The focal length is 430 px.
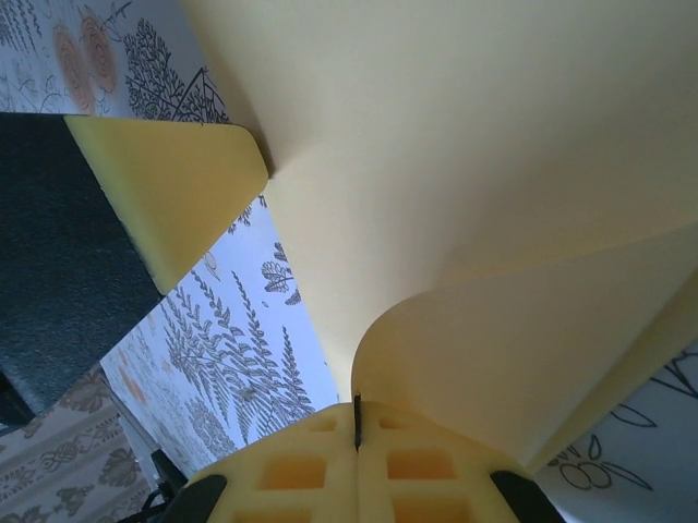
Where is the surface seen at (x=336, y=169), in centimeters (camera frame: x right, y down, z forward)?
(-0.3, -1.9, 9.0)

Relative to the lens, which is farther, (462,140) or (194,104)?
(194,104)

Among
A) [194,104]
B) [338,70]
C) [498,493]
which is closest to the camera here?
[498,493]

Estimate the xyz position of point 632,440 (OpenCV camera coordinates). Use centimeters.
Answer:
(4.3, 2.8, 6.5)

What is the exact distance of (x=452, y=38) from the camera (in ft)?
0.202

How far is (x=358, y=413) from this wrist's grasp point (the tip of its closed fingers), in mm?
13

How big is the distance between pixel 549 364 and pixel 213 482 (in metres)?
0.055

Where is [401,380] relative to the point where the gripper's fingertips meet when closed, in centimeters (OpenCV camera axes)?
(1.0, -1.0, -0.1)

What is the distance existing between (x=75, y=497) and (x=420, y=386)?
0.730 meters

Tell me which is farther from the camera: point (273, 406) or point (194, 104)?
point (273, 406)

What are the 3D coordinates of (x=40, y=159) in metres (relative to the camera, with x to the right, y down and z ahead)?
(-0.051, -0.017, 0.069)

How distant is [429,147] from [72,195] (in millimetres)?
61

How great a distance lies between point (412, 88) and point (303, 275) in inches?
2.35

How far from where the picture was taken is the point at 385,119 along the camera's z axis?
0.248 ft

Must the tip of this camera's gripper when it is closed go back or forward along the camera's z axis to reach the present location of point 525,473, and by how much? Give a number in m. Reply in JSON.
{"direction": "back", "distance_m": 0.031}

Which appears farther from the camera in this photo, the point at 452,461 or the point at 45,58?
the point at 45,58

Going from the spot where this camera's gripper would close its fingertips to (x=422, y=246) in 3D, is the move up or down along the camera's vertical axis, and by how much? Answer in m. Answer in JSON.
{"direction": "up", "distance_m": 0.038}

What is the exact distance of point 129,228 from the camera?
7.7 centimetres

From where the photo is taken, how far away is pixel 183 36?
113 millimetres

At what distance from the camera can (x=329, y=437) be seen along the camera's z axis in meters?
0.073

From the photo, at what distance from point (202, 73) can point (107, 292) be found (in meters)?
0.067

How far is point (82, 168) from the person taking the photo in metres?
0.072

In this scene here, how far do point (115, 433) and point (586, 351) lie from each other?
0.727 meters

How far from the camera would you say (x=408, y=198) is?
0.079 metres

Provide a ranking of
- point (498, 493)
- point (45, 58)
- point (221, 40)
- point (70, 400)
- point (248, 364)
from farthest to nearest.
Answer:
point (70, 400) > point (45, 58) > point (248, 364) > point (221, 40) > point (498, 493)

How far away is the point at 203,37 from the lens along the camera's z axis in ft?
0.351

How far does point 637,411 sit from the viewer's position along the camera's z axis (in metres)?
0.062
